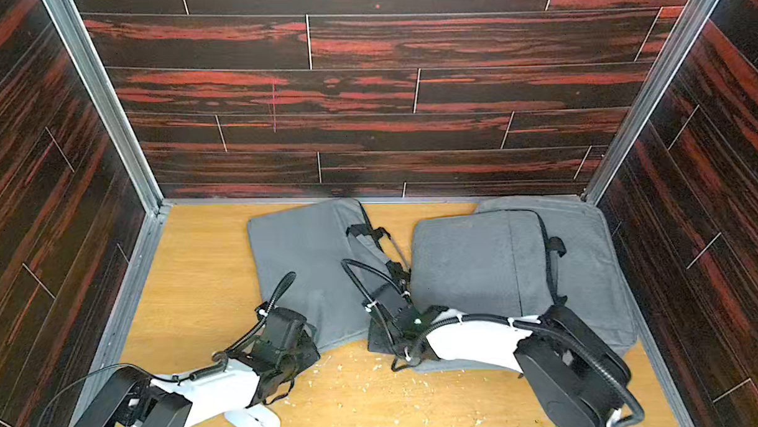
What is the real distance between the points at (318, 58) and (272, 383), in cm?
63.2
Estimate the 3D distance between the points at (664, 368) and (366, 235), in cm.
70.5
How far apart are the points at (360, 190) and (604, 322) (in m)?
0.649
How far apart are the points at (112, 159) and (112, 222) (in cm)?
16.0
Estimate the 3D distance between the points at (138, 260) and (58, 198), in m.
0.324
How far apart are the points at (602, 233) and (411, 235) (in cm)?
44.4
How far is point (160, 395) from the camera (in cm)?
49.2
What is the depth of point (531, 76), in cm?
96.8
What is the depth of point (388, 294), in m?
0.764
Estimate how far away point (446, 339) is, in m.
0.649
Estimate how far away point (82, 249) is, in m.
0.941
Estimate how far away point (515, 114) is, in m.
1.036
